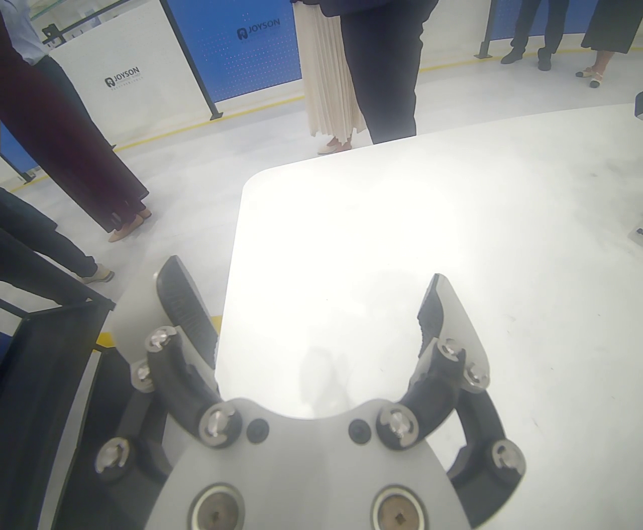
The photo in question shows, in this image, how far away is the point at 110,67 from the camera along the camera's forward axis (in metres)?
2.183

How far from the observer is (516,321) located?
0.730 feet

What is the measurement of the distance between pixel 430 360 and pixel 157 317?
96 millimetres

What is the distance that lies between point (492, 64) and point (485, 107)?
103.7 centimetres

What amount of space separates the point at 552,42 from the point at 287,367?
3.431 metres

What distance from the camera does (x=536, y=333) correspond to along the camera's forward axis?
0.212 metres

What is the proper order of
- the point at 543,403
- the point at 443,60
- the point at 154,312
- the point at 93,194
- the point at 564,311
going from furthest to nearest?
the point at 443,60
the point at 93,194
the point at 564,311
the point at 543,403
the point at 154,312

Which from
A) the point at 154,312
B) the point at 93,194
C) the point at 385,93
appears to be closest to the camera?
the point at 154,312

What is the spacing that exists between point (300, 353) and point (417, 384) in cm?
19.1

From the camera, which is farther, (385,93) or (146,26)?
(146,26)

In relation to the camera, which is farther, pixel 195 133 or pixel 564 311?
pixel 195 133

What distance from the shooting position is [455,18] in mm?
2111

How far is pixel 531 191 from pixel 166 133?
333.4 centimetres

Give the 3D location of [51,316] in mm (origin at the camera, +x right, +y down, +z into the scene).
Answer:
(-861, 172, 735)

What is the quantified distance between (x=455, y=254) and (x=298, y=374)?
0.731 feet

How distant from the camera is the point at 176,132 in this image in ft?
8.505

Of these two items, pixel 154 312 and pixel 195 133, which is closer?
pixel 154 312

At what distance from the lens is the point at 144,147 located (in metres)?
2.533

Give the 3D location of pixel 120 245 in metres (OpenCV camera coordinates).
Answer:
(-1.236, -0.128, 1.504)

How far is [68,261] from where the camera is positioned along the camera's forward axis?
116.1 centimetres

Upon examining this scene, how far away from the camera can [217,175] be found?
1800 millimetres

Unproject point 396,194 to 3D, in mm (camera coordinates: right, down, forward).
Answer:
(126, -104, 353)

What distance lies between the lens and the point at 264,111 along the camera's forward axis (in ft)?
7.943
